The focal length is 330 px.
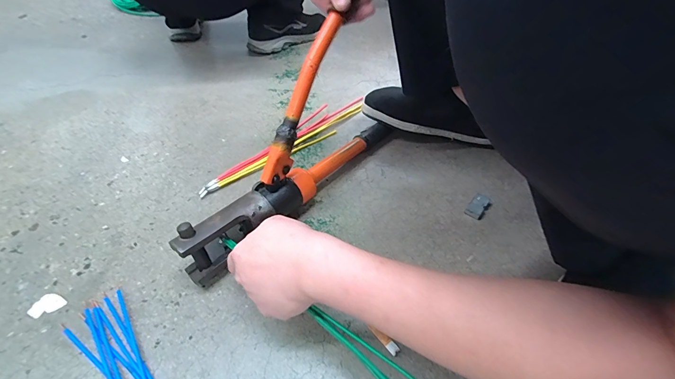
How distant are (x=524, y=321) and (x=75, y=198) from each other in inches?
24.47

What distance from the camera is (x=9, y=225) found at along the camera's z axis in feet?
1.589

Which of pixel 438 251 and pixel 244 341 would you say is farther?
pixel 438 251

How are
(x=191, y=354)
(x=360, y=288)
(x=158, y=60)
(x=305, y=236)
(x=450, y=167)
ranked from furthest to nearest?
(x=158, y=60) → (x=450, y=167) → (x=191, y=354) → (x=305, y=236) → (x=360, y=288)

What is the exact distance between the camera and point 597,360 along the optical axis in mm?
182

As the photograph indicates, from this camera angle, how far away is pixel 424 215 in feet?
1.626

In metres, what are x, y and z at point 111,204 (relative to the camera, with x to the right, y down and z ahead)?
(-0.351, 0.024, 0.515)

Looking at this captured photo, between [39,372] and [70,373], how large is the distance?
0.036m

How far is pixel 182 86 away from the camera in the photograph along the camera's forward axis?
761 millimetres

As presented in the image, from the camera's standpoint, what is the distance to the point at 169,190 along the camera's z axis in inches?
21.03

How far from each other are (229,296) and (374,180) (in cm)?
28.1

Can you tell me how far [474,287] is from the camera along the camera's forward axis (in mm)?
234

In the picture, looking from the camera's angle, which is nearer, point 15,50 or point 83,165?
point 83,165

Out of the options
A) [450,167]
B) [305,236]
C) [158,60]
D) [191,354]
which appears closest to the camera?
[305,236]

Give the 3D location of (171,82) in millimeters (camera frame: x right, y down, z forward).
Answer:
(-390, -251, 777)

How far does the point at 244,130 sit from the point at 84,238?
12.10 inches

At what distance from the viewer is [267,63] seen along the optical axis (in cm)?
84.5

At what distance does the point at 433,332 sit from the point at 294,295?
12.4cm

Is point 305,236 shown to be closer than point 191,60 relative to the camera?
Yes

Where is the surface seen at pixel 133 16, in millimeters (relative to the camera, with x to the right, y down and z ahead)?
(-653, -554, 1062)

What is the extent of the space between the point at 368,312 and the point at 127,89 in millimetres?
780

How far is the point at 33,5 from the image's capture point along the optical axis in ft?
3.711

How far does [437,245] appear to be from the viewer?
1.509 ft
